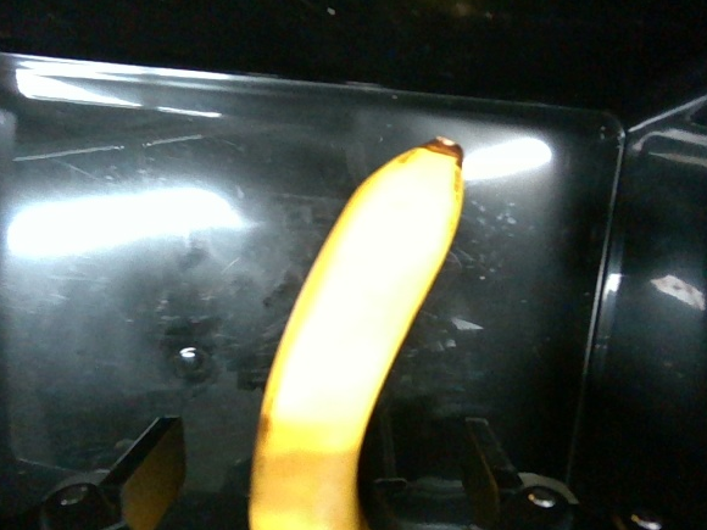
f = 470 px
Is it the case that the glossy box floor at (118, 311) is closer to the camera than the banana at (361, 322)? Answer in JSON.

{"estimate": false}

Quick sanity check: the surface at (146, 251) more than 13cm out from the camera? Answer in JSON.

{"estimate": true}

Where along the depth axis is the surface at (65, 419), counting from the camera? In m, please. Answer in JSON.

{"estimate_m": 0.188}

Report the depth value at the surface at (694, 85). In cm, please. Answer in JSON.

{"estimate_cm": 13.1}

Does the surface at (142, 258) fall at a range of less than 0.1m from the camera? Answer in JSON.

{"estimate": false}

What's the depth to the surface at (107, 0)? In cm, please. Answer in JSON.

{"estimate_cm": 13.0}

